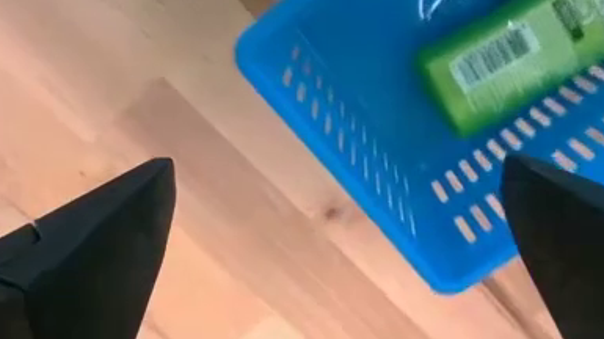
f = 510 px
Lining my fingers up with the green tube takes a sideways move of 0.076 m right.
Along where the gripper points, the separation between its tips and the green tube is 0.076 m.
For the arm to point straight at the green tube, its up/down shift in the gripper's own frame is 0.014 m up.
